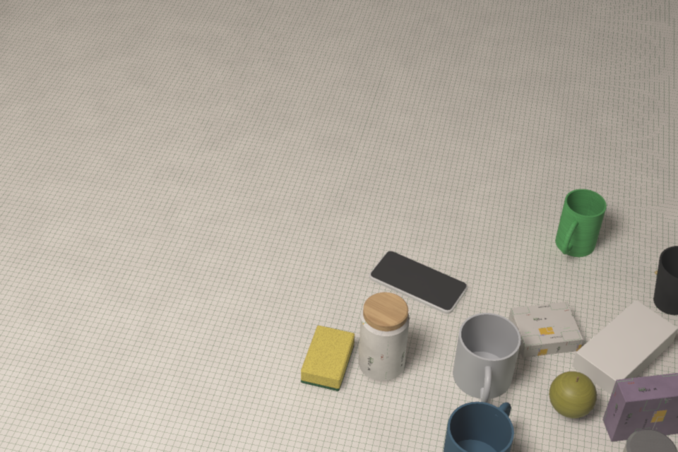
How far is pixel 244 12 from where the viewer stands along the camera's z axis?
2.240 m

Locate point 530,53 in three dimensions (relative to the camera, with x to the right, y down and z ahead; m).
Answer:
(0.396, -0.358, 2.155)

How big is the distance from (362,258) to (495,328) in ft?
0.929

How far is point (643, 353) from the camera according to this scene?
155.2 cm

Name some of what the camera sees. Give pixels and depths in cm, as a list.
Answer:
- jar (383, 336): 146.9 cm
- phone (419, 282): 168.1 cm

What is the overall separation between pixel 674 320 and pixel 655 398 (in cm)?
26.2

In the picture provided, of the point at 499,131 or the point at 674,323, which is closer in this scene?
the point at 674,323

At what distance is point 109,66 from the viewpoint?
2.092 meters

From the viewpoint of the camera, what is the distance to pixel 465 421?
1.440 meters

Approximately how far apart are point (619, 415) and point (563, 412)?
80 millimetres

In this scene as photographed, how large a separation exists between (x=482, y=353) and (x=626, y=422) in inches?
9.47

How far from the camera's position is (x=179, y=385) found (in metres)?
1.535

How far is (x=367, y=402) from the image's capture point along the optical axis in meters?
1.521

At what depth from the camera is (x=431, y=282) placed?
66.22 inches

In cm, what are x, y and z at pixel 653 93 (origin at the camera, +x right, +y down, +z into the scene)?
(62.6, -26.3, 206.7)

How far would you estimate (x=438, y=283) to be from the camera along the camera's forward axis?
1.680 meters

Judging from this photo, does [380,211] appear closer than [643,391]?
No

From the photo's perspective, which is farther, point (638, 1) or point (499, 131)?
point (638, 1)
